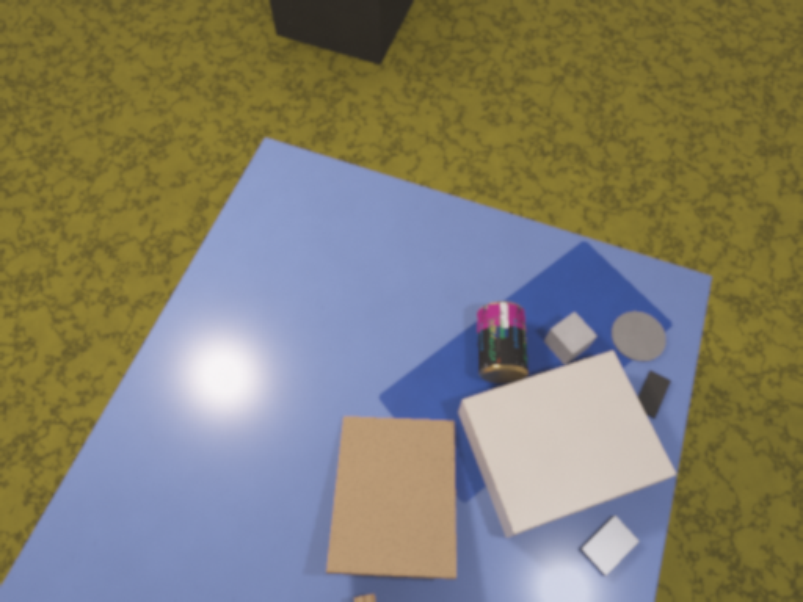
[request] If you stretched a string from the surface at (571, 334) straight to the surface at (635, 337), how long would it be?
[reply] 12.6 centimeters.
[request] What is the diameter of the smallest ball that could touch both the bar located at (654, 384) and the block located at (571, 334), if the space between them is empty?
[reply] 9.9 centimeters.
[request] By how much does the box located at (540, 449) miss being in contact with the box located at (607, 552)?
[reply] 2.1 centimeters.
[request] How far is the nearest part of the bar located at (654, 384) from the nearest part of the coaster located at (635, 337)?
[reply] 1.6 centimeters.
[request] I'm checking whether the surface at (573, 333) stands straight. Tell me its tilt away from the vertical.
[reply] 90°.
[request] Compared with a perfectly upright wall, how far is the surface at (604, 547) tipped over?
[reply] 90°.
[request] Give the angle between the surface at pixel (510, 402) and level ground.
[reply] 0°.
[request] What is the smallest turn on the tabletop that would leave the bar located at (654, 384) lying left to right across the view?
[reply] 60°.
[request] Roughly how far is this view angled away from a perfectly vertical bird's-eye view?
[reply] 25°.
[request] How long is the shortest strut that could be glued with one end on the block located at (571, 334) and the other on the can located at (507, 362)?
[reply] 3.7 centimeters.
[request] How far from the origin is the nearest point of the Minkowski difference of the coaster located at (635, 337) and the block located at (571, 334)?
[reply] 4.3 centimeters.
